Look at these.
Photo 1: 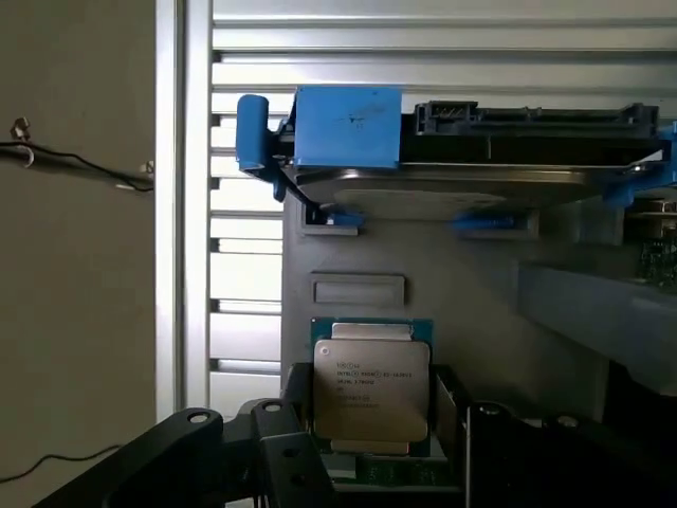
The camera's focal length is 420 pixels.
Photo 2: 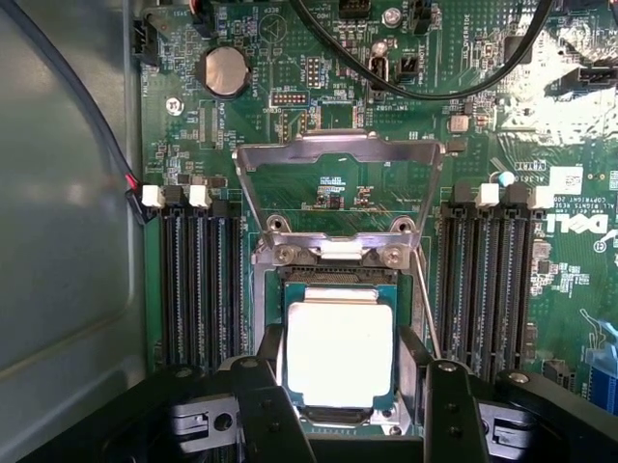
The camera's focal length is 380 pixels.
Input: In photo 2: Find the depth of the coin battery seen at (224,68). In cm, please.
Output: The depth is 16.4 centimeters.
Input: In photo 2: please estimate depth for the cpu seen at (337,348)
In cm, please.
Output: The camera is 14.1 centimeters from the cpu seen at (337,348).
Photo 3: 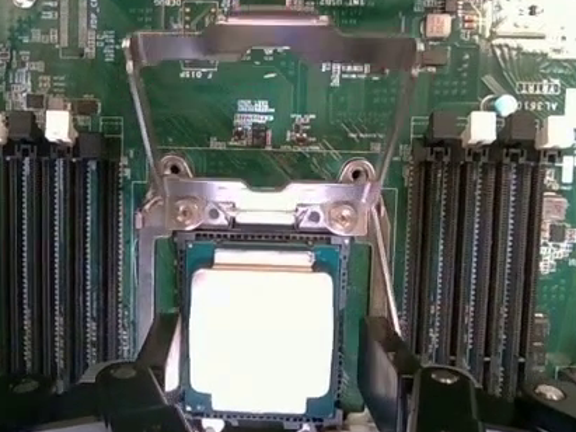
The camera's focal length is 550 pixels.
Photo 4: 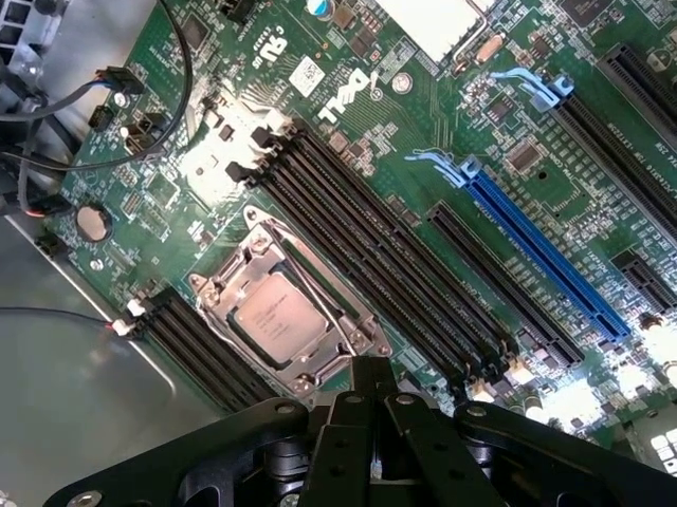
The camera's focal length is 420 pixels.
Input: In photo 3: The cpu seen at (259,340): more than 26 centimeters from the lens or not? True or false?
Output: false
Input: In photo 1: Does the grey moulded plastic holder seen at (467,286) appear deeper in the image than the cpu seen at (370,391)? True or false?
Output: true
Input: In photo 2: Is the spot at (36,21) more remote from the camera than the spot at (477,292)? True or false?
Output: false
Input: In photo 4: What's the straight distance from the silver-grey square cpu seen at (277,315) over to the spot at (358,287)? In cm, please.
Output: My estimate is 4.6 centimeters.
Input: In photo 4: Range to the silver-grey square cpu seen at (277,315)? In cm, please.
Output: 21.7 centimeters, roughly.
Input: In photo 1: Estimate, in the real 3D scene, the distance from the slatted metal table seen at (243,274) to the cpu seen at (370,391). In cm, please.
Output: ~14.8 centimeters
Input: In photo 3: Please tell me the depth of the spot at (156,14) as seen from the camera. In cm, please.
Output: Roughly 16.1 centimeters.
